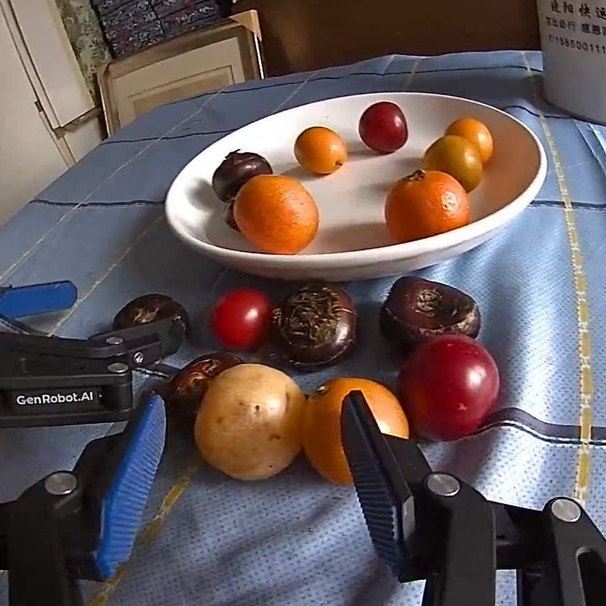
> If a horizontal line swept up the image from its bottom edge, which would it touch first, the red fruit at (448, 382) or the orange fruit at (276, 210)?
the red fruit
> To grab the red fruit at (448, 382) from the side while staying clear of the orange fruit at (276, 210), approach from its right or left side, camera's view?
right
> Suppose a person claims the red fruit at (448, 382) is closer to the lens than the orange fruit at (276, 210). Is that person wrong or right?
right
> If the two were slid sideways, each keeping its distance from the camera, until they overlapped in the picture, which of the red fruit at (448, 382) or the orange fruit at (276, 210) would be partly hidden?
the orange fruit
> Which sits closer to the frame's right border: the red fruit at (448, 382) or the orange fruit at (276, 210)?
the red fruit
